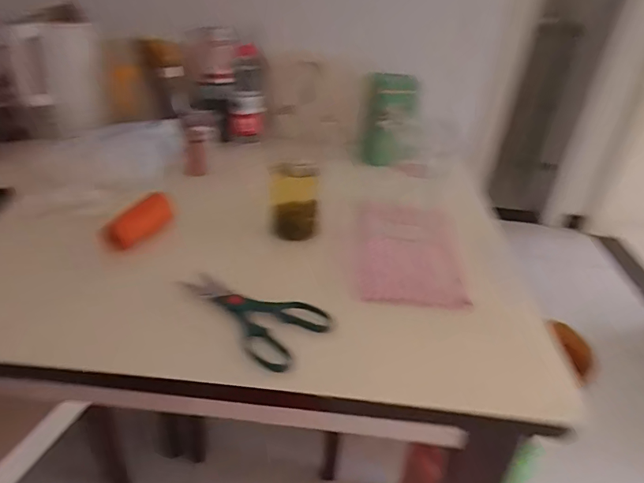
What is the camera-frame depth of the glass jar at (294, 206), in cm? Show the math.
Edges: (295, 162), (293, 241)
Actual size parallel to the image plane ≈ 12.0 cm
Size in pixels = sqrt((295 - 293)^2 + (241 - 162)^2) = 79 px
Focal length ≈ 450 px
Depth = focal length * actual size / size in pixels = 450 * 12.0 / 79 = 68.4 cm
